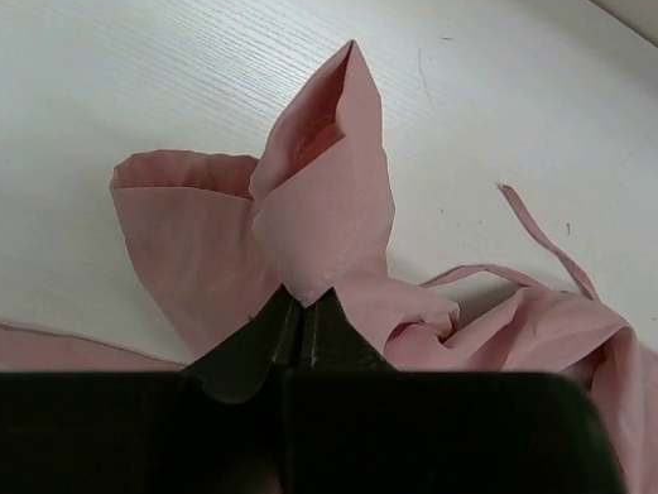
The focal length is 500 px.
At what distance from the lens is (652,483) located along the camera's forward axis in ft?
1.56

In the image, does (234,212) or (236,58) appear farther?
(236,58)

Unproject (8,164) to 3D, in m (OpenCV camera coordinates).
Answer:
(-0.199, -0.051, 0.302)

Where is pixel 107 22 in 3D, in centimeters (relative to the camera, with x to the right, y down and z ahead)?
(-13.5, -13.7, 29.6)

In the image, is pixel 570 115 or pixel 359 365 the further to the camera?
pixel 570 115

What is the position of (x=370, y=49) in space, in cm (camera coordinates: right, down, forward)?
(3.0, -13.9, 34.6)

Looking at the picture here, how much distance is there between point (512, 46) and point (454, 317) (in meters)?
0.21

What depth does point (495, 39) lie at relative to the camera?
369 mm

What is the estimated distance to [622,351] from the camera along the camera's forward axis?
16.82 inches

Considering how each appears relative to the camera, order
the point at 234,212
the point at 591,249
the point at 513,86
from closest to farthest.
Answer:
the point at 234,212 → the point at 513,86 → the point at 591,249

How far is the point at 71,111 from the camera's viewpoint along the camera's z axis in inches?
11.97

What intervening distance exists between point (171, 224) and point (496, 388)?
244 millimetres

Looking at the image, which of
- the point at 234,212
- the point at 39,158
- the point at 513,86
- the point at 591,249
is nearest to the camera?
the point at 234,212

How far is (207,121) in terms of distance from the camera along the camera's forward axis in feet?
1.07

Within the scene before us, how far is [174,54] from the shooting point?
1.025 feet

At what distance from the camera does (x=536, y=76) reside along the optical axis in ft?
1.27

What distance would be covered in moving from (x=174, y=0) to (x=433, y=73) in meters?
0.19

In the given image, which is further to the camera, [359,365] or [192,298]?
[192,298]

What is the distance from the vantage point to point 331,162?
13.4cm

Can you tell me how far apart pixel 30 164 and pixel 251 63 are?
6.07 inches

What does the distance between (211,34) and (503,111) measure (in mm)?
226

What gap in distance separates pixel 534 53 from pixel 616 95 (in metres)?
0.09

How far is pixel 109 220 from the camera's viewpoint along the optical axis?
12.84 inches
